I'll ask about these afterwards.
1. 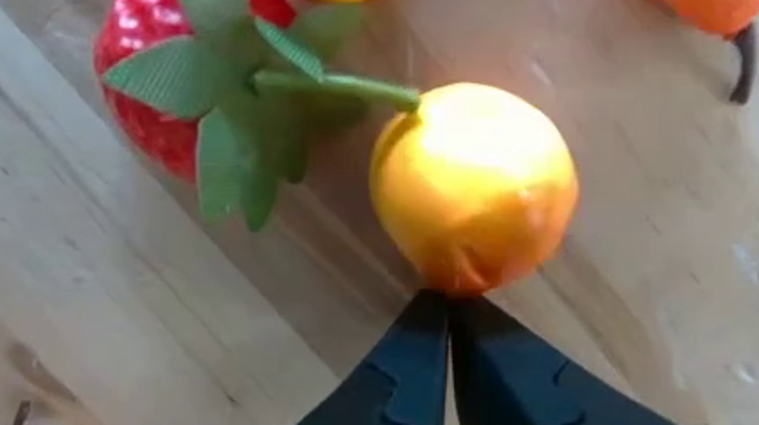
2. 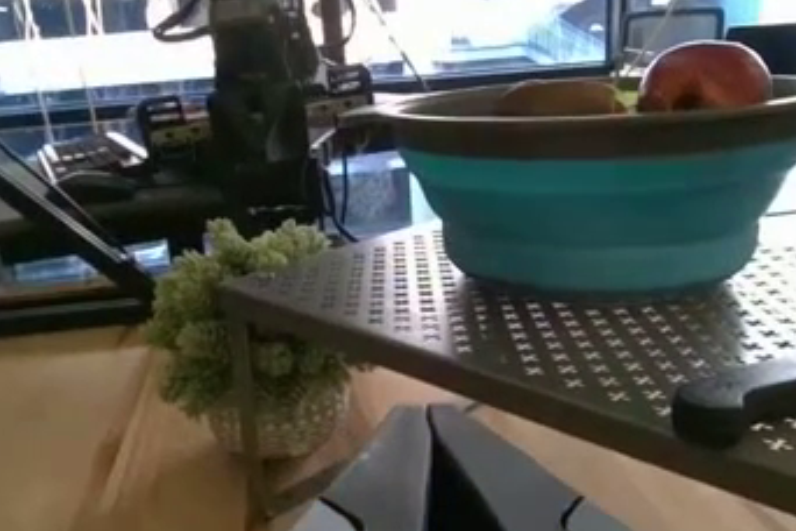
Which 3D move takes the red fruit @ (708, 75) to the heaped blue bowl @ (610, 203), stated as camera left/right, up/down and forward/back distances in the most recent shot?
left by 32 mm, down by 44 mm, forward by 9 mm

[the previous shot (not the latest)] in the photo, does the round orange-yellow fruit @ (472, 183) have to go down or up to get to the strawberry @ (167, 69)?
up

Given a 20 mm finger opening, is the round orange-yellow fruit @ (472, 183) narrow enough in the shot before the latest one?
nope

